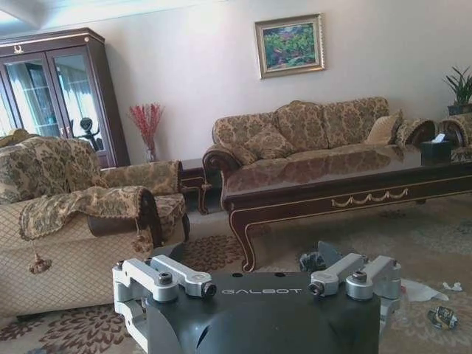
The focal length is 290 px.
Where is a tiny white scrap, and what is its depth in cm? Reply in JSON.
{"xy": [451, 286], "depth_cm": 138.9}
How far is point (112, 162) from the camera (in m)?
3.278
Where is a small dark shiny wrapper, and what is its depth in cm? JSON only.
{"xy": [442, 316], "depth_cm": 117.0}
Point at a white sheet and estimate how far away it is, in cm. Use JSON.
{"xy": [422, 290], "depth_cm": 137.2}
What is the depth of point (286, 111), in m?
3.409
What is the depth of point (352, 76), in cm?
356.9
